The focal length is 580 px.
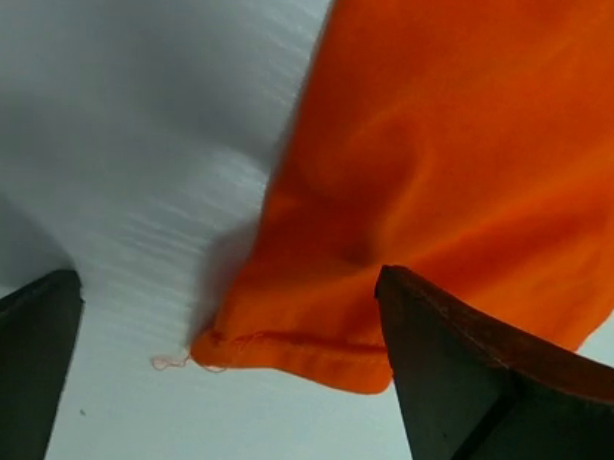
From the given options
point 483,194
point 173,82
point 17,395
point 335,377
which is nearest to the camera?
point 17,395

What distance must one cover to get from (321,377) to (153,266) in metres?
0.072

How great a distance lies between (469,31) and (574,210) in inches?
3.07

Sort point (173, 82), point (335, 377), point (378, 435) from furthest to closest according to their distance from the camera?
point (378, 435) > point (335, 377) > point (173, 82)

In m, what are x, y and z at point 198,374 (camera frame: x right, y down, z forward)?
(-0.034, 0.046, 0.182)

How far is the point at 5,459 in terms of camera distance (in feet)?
0.309

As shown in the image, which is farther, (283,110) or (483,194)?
(483,194)

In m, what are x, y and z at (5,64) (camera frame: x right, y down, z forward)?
(-0.059, -0.032, 0.107)

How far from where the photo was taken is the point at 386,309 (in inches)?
5.17

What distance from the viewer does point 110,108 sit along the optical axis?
119mm

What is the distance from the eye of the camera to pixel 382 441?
244 millimetres

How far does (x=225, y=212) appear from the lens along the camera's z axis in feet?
0.480

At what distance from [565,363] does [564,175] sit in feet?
0.320

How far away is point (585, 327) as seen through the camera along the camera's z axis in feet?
0.720

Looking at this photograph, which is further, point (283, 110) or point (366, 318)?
point (366, 318)

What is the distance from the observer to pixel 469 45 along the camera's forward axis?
0.137 m

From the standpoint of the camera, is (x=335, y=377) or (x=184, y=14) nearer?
(x=184, y=14)

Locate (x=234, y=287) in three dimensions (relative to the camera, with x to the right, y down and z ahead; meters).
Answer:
(-0.020, 0.016, 0.161)

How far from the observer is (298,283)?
16.4 centimetres

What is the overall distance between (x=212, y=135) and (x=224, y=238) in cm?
3.1

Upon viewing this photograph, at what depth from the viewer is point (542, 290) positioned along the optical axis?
0.653 feet
